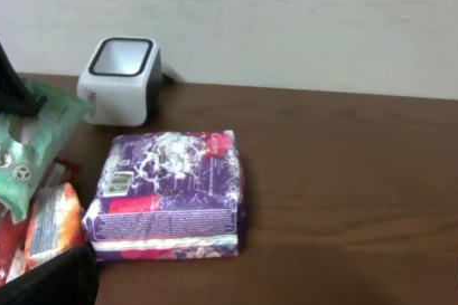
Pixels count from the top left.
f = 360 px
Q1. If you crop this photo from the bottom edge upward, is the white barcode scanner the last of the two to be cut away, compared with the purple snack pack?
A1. yes

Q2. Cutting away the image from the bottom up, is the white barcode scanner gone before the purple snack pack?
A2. no

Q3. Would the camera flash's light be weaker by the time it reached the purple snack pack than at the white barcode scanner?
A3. no

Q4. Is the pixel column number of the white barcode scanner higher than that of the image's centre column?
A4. no

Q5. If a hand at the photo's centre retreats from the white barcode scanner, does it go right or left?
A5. right

